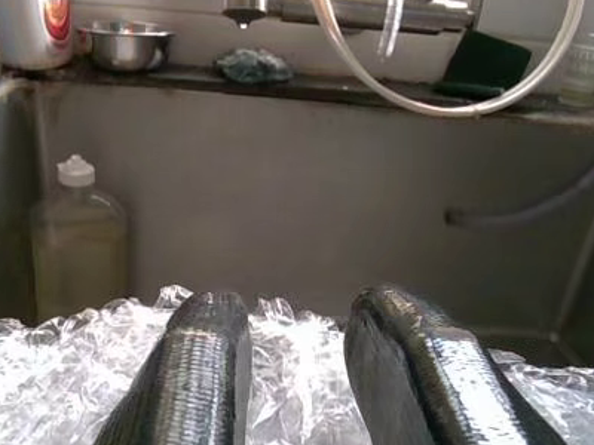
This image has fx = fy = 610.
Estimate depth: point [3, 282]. It's roughly 45.7 cm from the lens.
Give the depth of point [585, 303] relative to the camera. About 58.1 cm from the camera.
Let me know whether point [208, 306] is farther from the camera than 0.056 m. yep
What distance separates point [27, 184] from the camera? That's 49.9 cm.
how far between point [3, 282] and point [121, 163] About 15.1 cm.
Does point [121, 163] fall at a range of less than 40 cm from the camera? nope
